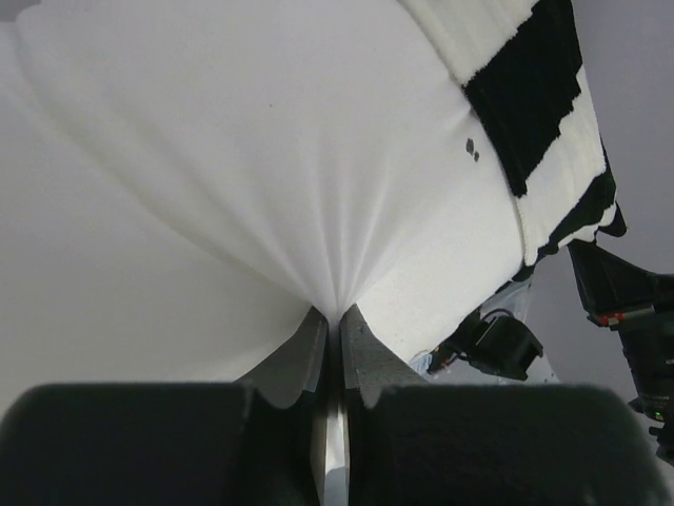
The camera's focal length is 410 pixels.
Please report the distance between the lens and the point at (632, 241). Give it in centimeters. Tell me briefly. Seen from the camera, the point at (632, 241) lies at a depth of 71.7 cm.
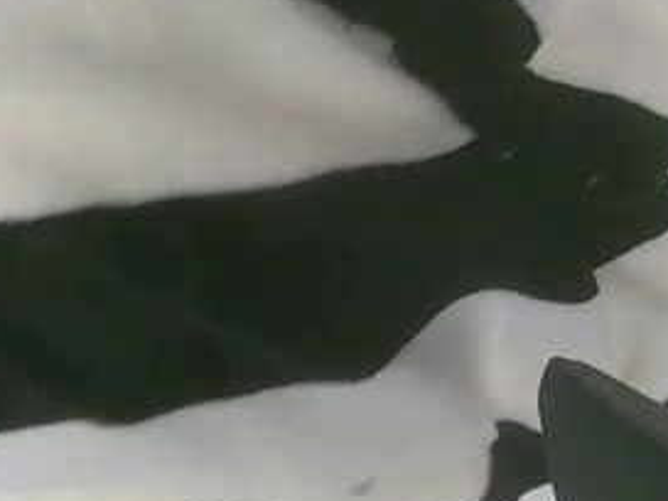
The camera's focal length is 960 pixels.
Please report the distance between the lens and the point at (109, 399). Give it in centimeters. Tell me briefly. Seen from the camera, the point at (109, 399) lies at a depth of 34.6 cm.
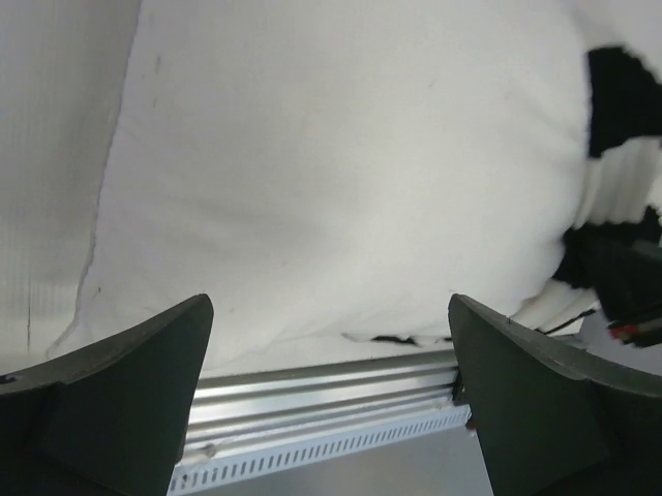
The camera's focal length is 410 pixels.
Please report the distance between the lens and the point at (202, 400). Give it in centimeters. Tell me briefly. Seen from the camera, the point at (202, 400) lies at a depth of 40.4 cm.
